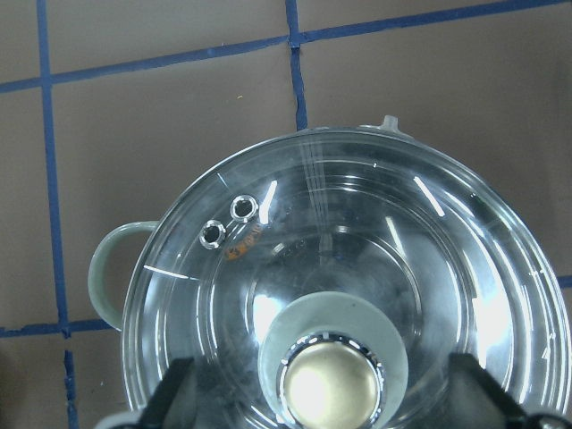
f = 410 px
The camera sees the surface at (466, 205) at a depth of 22.9cm.
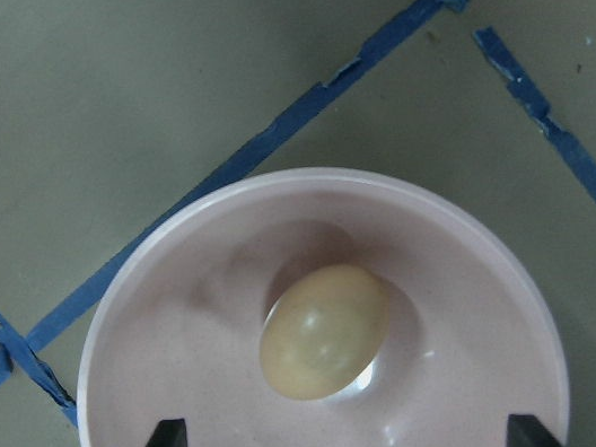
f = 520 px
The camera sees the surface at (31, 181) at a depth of 22.4cm.
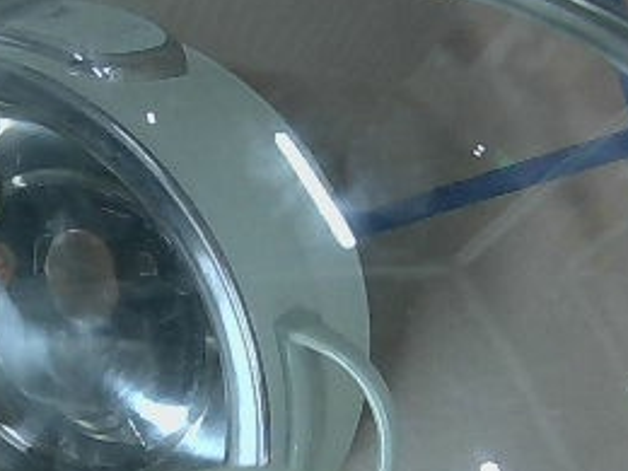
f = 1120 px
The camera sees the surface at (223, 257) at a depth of 35.2cm.
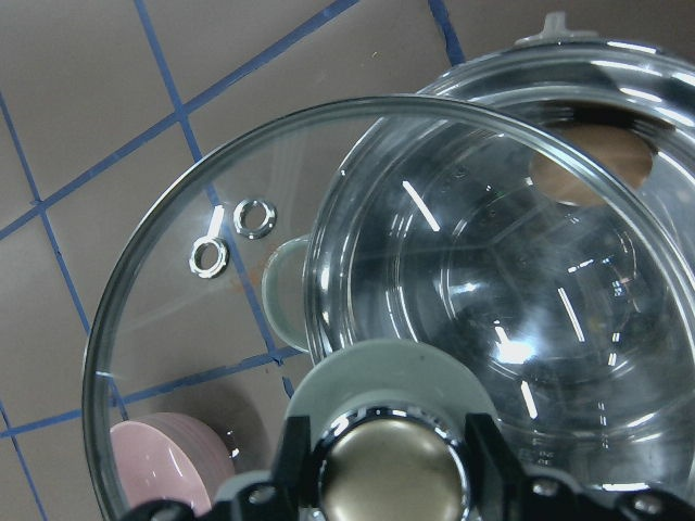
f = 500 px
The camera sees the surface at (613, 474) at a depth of 25.8cm.
